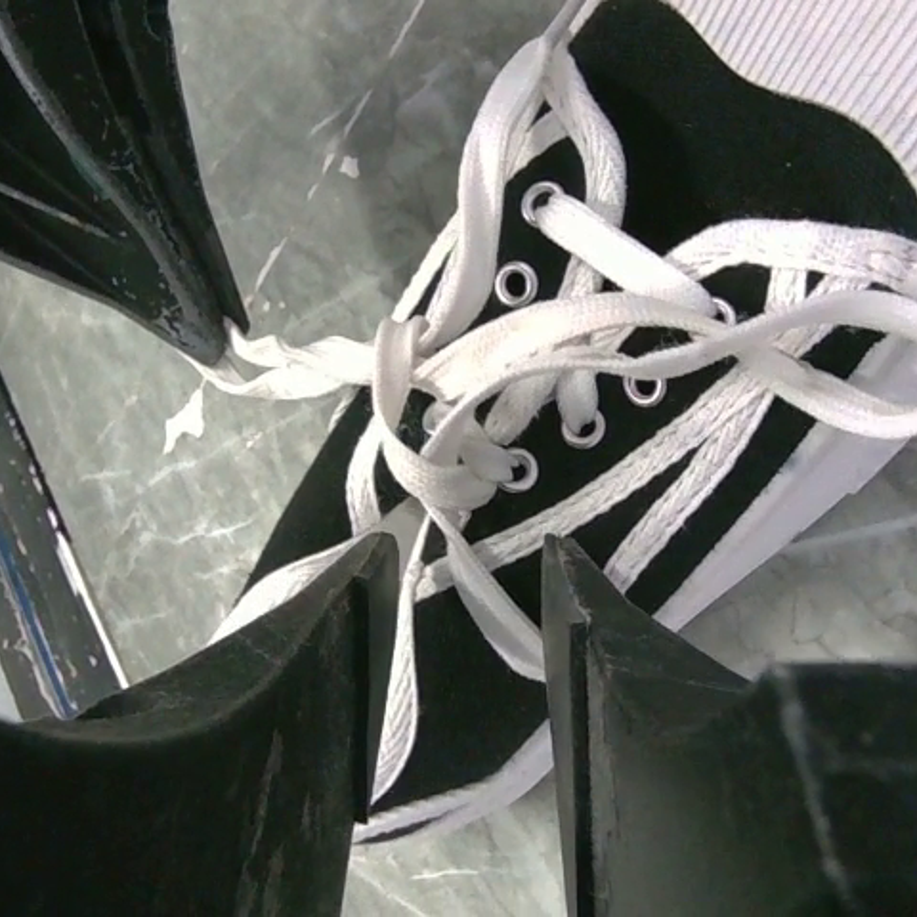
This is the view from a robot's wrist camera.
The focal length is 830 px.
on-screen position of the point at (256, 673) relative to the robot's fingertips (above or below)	Below.
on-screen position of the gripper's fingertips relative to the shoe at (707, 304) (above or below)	Below.
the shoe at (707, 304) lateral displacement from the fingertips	4.0 cm to the right.
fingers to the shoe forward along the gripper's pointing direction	2.6 cm.
